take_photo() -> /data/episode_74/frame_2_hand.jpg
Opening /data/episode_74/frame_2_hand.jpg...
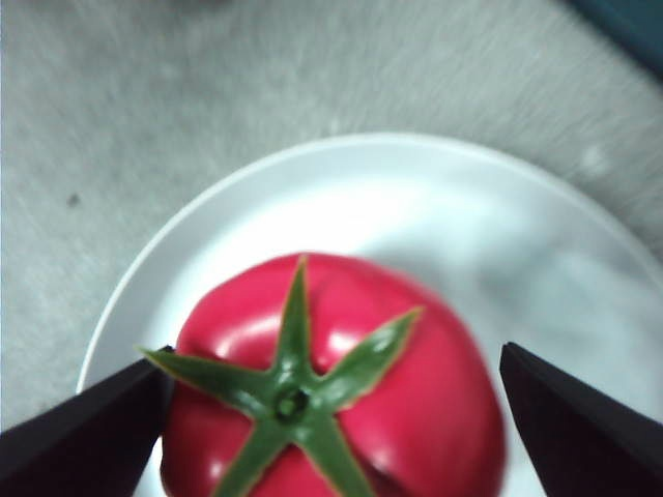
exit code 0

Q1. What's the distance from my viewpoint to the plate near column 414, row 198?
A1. ~155 mm

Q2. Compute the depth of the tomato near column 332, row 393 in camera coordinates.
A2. ~87 mm

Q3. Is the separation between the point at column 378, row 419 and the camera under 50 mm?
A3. No

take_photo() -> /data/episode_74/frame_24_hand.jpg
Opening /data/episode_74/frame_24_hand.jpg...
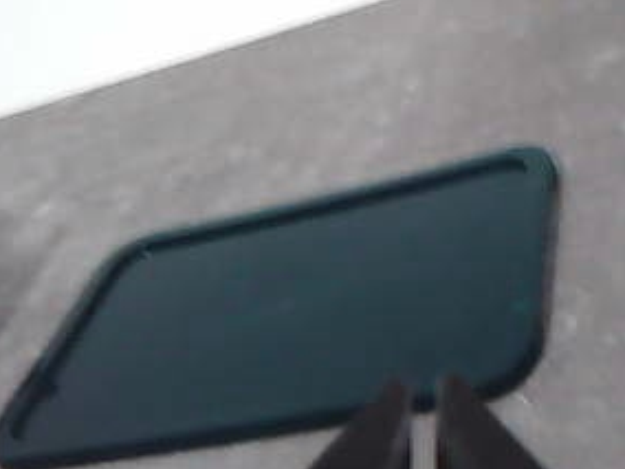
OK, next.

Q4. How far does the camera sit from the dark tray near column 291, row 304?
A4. ~472 mm

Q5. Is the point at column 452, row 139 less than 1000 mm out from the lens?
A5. Yes

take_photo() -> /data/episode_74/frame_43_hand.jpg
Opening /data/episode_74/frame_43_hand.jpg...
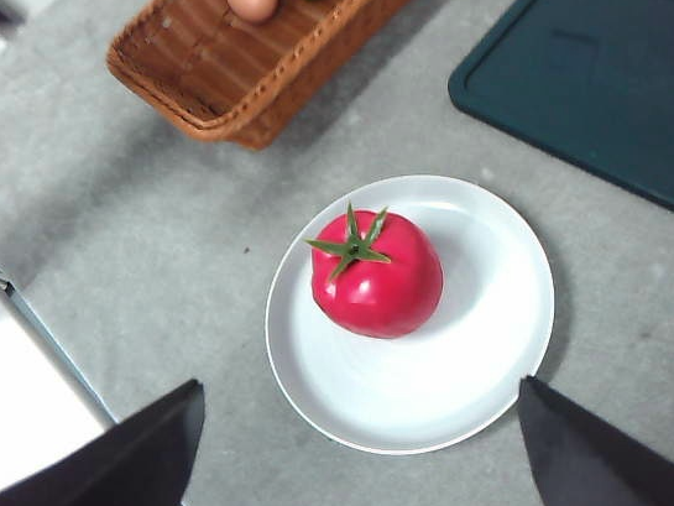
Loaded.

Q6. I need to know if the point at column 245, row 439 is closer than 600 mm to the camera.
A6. Yes

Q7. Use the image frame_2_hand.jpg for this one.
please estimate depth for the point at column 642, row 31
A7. ~153 mm

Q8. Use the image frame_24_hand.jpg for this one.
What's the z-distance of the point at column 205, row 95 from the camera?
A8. ~749 mm

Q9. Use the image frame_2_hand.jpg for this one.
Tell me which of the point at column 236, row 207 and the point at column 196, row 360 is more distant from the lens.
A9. The point at column 236, row 207

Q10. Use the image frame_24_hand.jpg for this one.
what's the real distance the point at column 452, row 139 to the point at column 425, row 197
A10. ~56 mm

